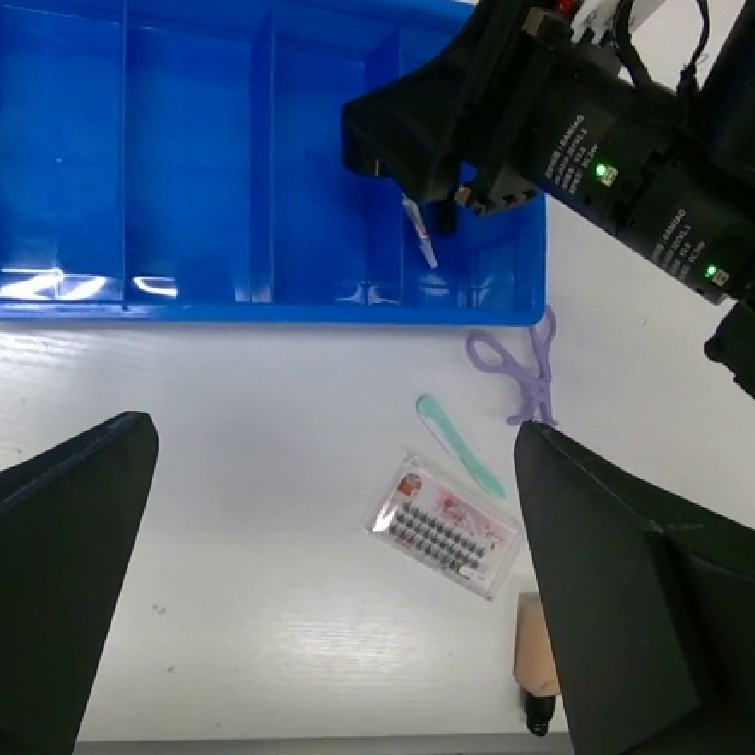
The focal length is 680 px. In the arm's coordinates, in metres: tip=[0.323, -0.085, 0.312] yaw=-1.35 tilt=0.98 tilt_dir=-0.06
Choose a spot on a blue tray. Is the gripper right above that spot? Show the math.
Blue tray: at (130, 100)
Going straight down, the gripper lands at: (168, 399)
Error right in the image ≈ -0.029 m
Error up in the image ≈ 0.187 m
Image right, in the arm's axes = (cos(yaw), sin(yaw)) = (cos(-1.35), sin(-1.35)) = (0.219, -0.976)
Image up, in the arm's axes = (-sin(yaw), cos(yaw)) = (0.976, 0.219)
Move = error right * image right + error up * image up = -0.029 * (0.219, -0.976) + 0.187 * (0.976, 0.219) = (0.176, 0.069) m
New position = tip + move = (0.323, -0.085) + (0.176, 0.069) = (0.499, -0.016) m
Distance to move = sqrt(0.176^2 + 0.069^2) = 0.189 m
Lined up (within 0.02 m)? 0.189 >= 0.02, so no
